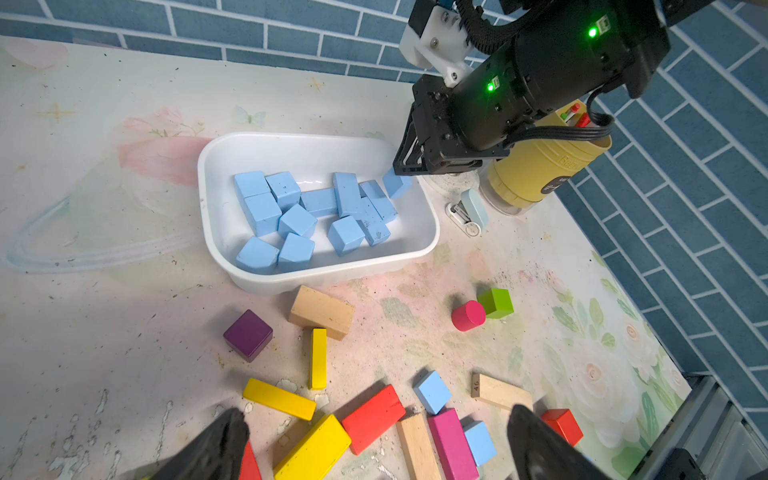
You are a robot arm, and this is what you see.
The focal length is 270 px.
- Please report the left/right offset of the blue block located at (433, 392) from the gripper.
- Right 61mm
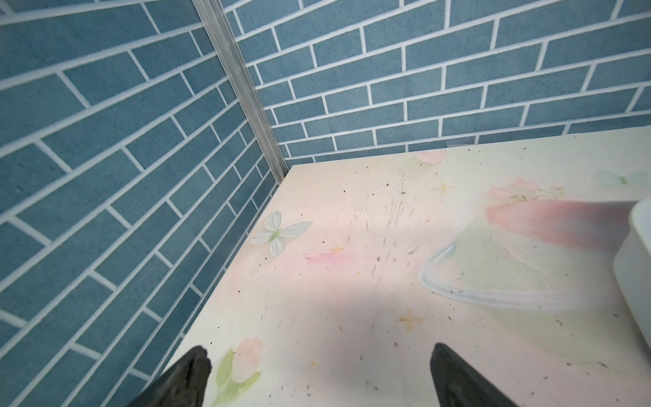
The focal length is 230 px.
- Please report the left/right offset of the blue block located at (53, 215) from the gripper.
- Left 284mm
